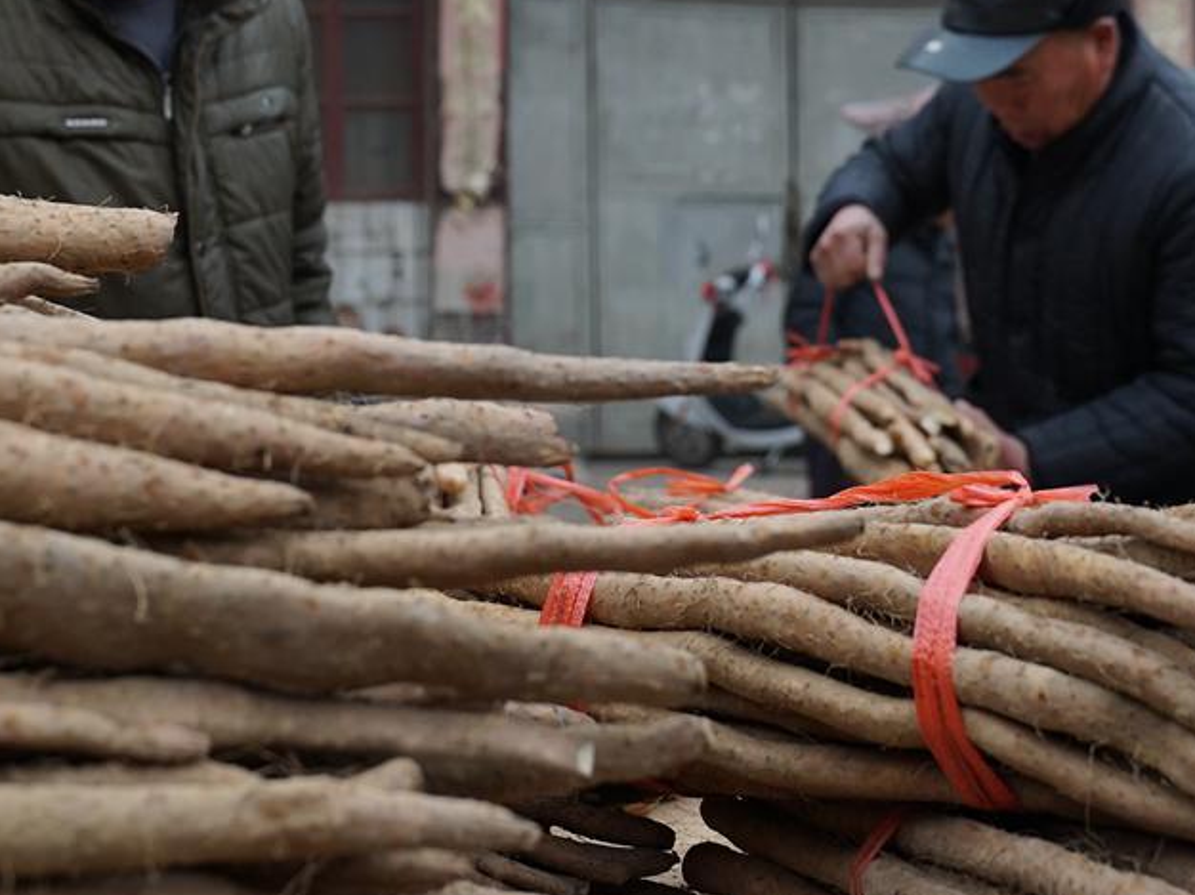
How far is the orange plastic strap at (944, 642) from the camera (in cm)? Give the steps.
Edge pixels: (1042, 491), (963, 804)
Physical size ≈ 28.1 cm
Apparent size = √((1042 - 963)² + (804 - 491)²) = 323 px
Focal length ≈ 1800 px
Depth = focal length × physical size / apparent size = 1800 × 28.1 / 323 = 156.6 cm
